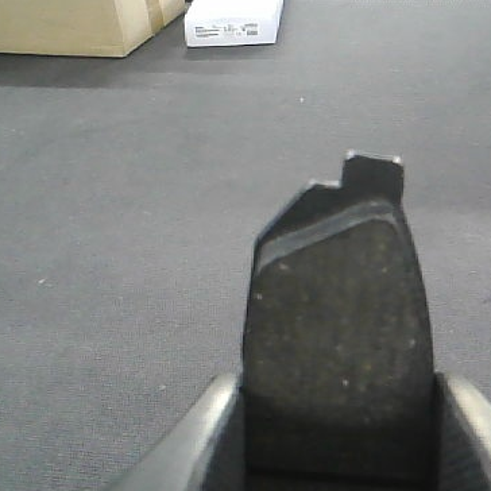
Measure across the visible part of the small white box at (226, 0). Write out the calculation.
Actual span ≈ 14.6 cm
Edges: (193, 0), (282, 0)
Span in the image = 282 - 193 = 89 px
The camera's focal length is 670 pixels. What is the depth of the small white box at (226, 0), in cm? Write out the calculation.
Depth = focal length × actual span / span in the image = 670 × 14.6 / 89 = 109.9 cm
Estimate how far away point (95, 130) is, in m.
0.823
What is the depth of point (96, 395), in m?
0.467
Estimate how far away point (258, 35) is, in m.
1.045
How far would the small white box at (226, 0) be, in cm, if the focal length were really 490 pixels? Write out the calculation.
Depth = focal length × actual span / span in the image = 490 × 14.6 / 89 = 80.4 cm
